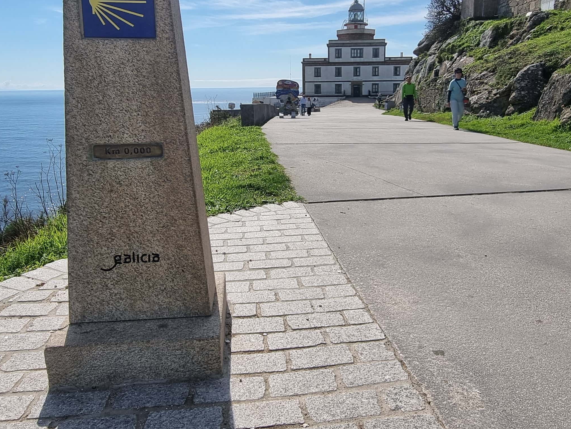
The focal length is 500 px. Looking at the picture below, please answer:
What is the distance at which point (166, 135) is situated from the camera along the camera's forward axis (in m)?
2.57

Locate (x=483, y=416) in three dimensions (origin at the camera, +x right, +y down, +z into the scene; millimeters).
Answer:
(911, 918, 2364)

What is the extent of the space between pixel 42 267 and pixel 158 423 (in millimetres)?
2545

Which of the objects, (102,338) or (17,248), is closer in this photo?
(102,338)

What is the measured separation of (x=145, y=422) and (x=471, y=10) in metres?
32.5

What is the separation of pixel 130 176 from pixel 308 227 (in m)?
2.96

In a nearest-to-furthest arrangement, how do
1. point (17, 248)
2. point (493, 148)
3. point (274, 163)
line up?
1. point (17, 248)
2. point (274, 163)
3. point (493, 148)

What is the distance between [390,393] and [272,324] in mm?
959

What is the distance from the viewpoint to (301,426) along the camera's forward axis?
234 centimetres

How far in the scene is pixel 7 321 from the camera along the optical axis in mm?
3372

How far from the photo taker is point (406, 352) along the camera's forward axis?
2.90 meters

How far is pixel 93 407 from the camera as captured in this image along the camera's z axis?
2.51 m

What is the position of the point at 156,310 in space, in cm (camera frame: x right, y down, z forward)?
(-71, 52, 280)

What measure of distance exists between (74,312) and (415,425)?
1816 mm

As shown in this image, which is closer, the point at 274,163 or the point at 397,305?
the point at 397,305

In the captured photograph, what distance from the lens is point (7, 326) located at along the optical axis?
3299mm

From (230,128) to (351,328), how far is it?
1456 centimetres

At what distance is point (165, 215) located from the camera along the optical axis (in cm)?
266

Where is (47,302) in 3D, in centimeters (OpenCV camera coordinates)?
(-170, 62, 364)

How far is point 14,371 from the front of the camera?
281 centimetres

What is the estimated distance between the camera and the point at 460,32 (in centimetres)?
2879

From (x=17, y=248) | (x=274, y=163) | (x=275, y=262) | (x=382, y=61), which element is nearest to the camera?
(x=275, y=262)
